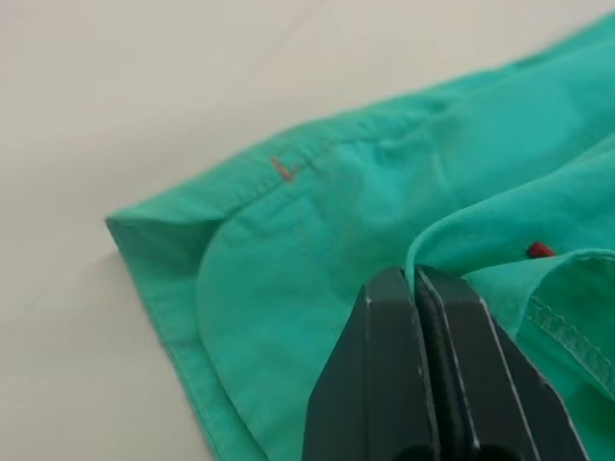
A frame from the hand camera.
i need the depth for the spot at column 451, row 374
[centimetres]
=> Approximately 6 cm
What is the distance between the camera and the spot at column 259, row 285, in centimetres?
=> Approximately 12 cm
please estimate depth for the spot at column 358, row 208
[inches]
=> Approximately 5 in
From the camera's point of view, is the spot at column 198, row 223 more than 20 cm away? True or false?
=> False
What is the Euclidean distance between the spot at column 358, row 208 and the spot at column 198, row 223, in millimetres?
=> Approximately 41 mm
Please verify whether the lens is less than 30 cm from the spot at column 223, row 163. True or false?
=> True
